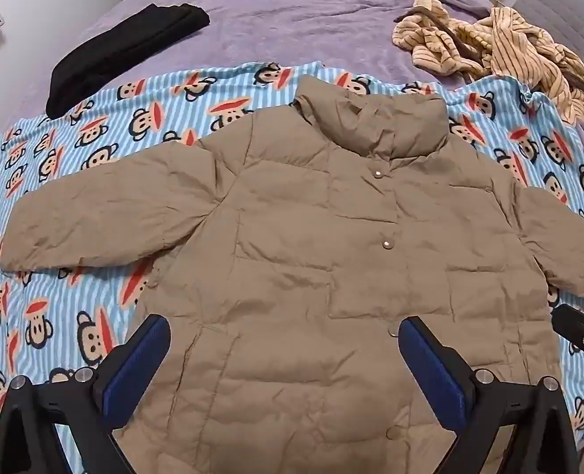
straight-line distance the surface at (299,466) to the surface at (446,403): 7.4 inches
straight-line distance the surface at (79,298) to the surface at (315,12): 32.6 inches
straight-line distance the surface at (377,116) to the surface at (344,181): 4.6 inches
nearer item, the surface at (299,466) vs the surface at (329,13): the surface at (299,466)
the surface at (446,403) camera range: 2.6 inches
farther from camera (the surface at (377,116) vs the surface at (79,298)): the surface at (377,116)
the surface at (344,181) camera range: 12.9 inches
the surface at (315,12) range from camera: 22.0 inches
